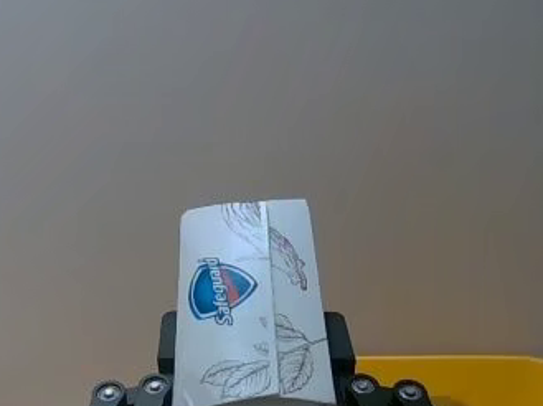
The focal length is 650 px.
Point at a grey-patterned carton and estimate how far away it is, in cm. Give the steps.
Position in the image: (254, 383)
Edges: (177, 338), (324, 333)
Apparent size = √((324 - 177)² + (338 - 333)²) = 147 px
Physical size ≈ 3.4 cm
Distance = focal length × physical size / apparent size = 650 × 3.4 / 147 = 15.0 cm
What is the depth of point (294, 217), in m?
0.166
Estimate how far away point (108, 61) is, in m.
0.405
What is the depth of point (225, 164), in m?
0.411
